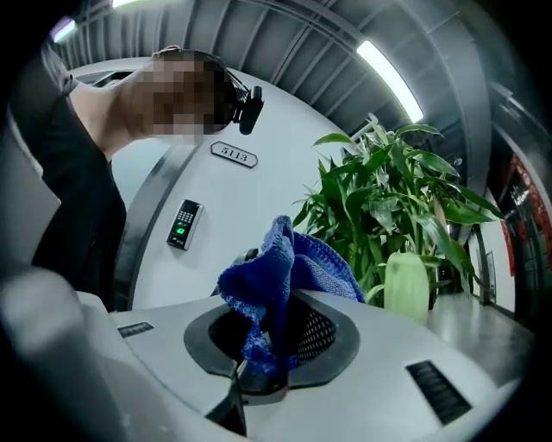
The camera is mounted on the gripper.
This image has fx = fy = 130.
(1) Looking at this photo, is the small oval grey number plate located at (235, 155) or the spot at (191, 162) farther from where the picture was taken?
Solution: Ranking the small oval grey number plate located at (235, 155) and the spot at (191, 162) by depth, the farther comes out as the small oval grey number plate located at (235, 155).
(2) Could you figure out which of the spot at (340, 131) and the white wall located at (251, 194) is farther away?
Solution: Between the spot at (340, 131) and the white wall located at (251, 194), the object deeper in the scene is the spot at (340, 131).
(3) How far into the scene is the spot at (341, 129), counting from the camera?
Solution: Measured from the camera, the spot at (341, 129) is 160.4 cm away.
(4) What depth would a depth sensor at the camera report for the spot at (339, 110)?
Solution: The distance from the camera to the spot at (339, 110) comes out to 137.5 cm.
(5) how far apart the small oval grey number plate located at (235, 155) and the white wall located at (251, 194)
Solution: The actual distance between the small oval grey number plate located at (235, 155) and the white wall located at (251, 194) is close to 24.4 cm.
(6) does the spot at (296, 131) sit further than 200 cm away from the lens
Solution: no
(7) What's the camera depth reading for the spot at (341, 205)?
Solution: The photo places the spot at (341, 205) at a depth of 35.0 cm.
